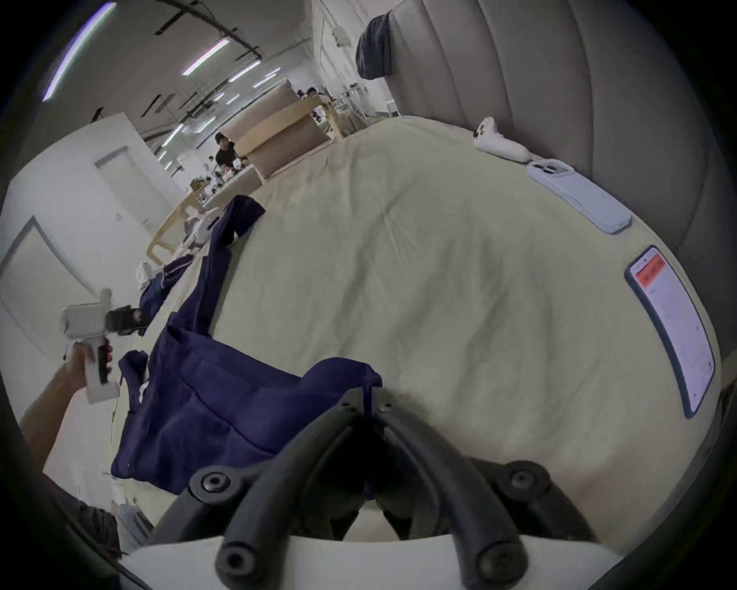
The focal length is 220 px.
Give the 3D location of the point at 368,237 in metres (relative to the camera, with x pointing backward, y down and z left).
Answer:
(-0.258, -0.069, 0.001)

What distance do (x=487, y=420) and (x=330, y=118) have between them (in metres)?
1.297

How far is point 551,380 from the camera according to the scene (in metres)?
0.104

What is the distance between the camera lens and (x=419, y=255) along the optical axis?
210 millimetres

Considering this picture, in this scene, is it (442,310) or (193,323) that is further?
(193,323)

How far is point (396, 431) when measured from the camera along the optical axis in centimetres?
7.1

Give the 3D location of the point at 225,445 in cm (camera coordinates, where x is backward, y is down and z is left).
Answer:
(-13.8, 13.5, 13.0)

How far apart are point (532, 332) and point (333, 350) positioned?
163 mm

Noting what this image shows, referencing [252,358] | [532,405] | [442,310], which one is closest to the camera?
[532,405]

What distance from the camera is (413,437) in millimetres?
66

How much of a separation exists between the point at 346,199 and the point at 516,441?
37.8 cm

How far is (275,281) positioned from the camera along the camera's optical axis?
0.942 feet

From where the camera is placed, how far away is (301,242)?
31.9 centimetres

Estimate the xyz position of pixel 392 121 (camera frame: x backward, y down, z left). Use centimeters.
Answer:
(-64.6, -65.2, -8.9)

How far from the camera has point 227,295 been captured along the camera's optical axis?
0.331m

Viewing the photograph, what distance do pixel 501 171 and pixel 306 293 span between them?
1.026ft

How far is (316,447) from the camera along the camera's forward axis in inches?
2.40

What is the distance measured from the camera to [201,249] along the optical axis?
2.127 feet

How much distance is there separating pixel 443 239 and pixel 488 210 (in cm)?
6.9

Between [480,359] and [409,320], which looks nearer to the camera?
[480,359]

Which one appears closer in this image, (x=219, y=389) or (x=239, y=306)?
(x=219, y=389)

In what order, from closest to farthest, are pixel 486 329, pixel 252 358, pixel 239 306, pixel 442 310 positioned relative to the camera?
pixel 486 329, pixel 442 310, pixel 252 358, pixel 239 306

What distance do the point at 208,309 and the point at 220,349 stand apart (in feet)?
0.483
